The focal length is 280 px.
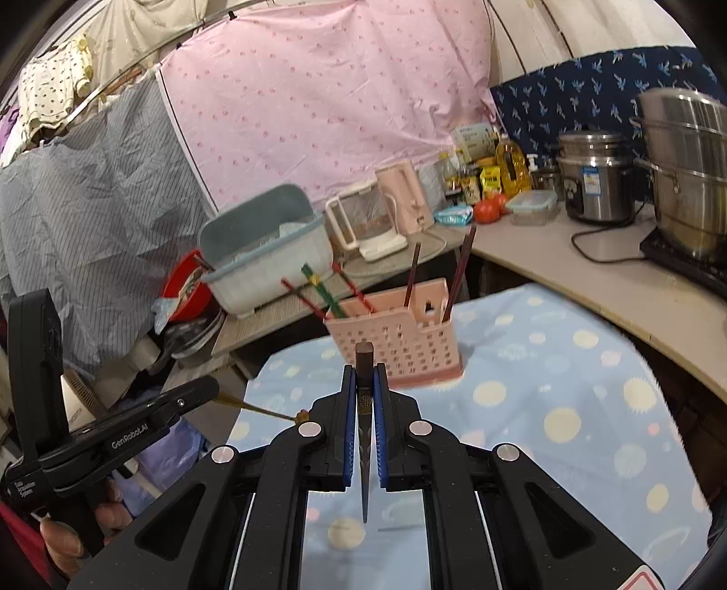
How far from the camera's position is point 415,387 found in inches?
17.12

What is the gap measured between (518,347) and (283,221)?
0.825 m

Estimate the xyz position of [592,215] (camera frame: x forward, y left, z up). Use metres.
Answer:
(0.553, -0.615, 0.244)

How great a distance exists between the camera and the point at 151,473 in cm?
67.8

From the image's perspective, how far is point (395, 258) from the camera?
78.3 cm

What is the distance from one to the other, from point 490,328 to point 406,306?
7.20 inches

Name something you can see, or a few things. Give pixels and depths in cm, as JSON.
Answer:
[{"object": "dark chopstick", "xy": [365, 409], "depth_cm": 11.6}]

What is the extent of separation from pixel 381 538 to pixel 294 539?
0.966ft

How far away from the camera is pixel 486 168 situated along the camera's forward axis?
91.4cm

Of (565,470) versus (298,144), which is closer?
(565,470)

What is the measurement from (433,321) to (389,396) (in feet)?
1.170

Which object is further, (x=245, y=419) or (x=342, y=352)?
(x=245, y=419)

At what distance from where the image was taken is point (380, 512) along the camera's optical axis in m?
0.269

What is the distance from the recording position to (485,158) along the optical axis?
1.040 metres

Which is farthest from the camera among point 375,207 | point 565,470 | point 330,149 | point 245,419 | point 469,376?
point 375,207

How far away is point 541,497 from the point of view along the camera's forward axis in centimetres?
4.6

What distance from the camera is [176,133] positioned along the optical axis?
70.8cm

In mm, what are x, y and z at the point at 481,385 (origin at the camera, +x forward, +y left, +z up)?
(385, -172, -119)
